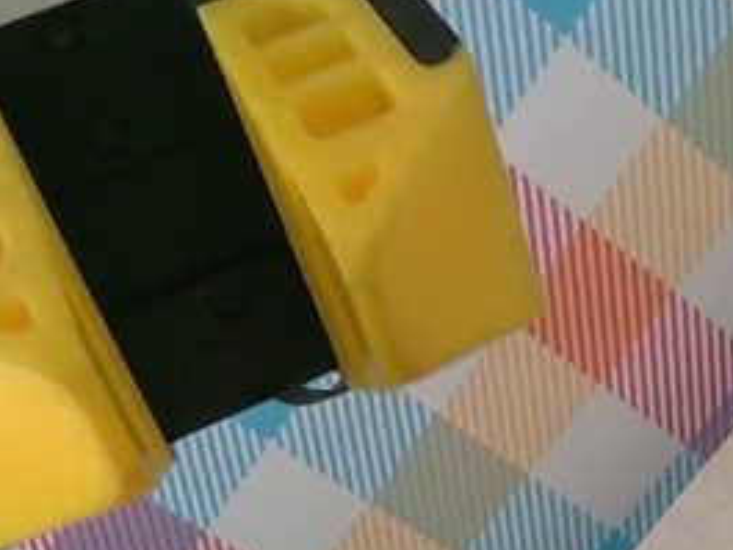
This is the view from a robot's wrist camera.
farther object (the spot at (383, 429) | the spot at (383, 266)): the spot at (383, 429)
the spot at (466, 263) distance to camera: 12 centimeters
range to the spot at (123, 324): 18 centimeters
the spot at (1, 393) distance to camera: 10 centimeters
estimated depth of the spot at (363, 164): 12 centimeters
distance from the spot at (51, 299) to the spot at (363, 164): 3 centimeters
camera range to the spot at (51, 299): 11 centimeters
